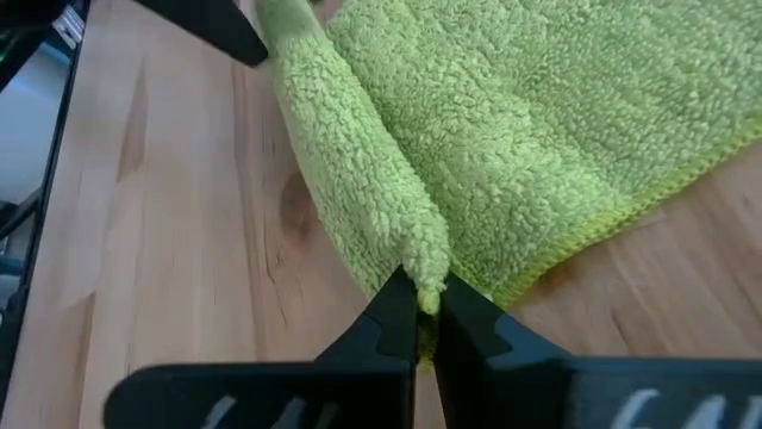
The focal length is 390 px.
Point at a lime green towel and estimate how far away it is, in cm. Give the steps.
Position in the image: (501, 120)
Endpoints: (298, 156), (728, 156)
Span in pixels = 728 - 298 = 430 px
Actual span: about 12.1 cm
Depth = focal length * actual span / span in pixels = 390 * 12.1 / 430 = 11.0 cm
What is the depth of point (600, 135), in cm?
10.0
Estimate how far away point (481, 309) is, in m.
0.077
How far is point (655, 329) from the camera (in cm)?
8.1
